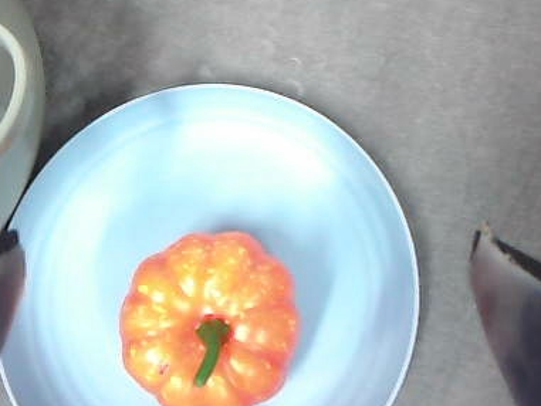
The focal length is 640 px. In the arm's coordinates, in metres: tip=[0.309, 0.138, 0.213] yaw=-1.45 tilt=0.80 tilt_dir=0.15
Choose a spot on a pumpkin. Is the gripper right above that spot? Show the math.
Pumpkin: at (210, 321)
Spot straight below the gripper: (255, 333)
Error right in the image: about -0.018 m
Error up in the image: about 0.004 m
Image right, in the arm's axes = (cos(yaw), sin(yaw)) = (cos(-1.45), sin(-1.45)) = (0.121, -0.993)
Image up, in the arm's axes = (-sin(yaw), cos(yaw)) = (0.993, 0.121)
Move = error right * image right + error up * image up = -0.018 * (0.121, -0.993) + 0.004 * (0.993, 0.121) = (0.002, 0.018) m
Target = tip + move = (0.309, 0.138) + (0.002, 0.018) = (0.311, 0.156) m
Length of the move = sqrt(0.002^2 + 0.018^2) = 0.018 m
Lined up (within 0.02 m)? 0.018 < 0.02, so yes
